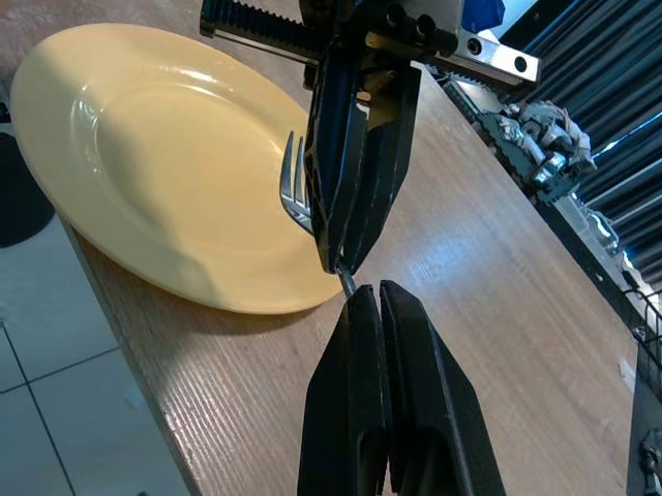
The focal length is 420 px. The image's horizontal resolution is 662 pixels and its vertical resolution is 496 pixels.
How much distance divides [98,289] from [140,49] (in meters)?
0.166

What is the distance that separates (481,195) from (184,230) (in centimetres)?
40.0

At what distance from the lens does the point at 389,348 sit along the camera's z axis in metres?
0.080

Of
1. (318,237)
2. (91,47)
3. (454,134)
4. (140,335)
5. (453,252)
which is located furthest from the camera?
(454,134)

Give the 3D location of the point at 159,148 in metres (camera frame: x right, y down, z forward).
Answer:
(-0.095, -0.052, 0.230)

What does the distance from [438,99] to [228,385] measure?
56.7 centimetres

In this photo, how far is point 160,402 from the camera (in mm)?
166

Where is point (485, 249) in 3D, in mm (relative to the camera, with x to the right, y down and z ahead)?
(158, 7, 430)

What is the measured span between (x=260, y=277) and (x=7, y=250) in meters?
0.852

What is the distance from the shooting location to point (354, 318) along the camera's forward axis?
87 millimetres

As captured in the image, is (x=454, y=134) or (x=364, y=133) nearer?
(x=364, y=133)

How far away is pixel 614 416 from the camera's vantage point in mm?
395

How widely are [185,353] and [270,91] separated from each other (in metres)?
0.208

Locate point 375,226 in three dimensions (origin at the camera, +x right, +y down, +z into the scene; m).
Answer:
(0.014, -0.005, 0.128)

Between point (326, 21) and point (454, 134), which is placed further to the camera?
point (454, 134)

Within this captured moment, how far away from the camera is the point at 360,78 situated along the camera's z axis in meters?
0.140

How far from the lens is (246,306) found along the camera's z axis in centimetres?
19.7

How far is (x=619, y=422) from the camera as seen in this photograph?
39.2 cm

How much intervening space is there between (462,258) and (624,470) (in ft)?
0.715

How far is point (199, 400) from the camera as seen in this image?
176mm

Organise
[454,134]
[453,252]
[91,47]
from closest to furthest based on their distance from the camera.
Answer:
[91,47] → [453,252] → [454,134]

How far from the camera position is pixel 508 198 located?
558mm
